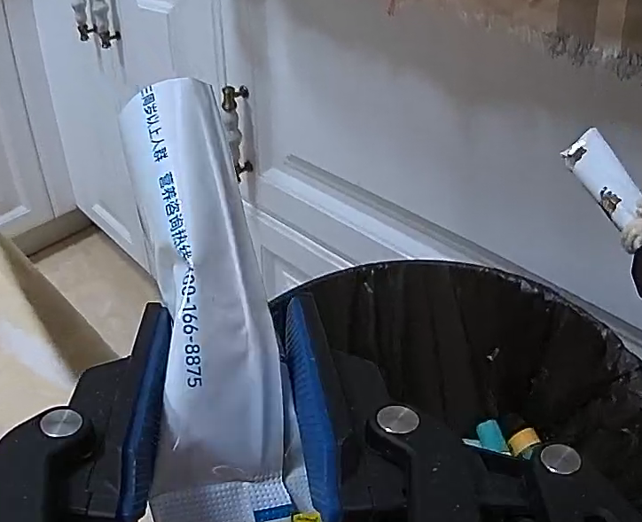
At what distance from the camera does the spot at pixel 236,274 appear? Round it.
Close to 11 centimeters.

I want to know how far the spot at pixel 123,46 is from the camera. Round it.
Depth: 68 centimeters.

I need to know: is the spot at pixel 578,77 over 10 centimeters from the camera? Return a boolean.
True

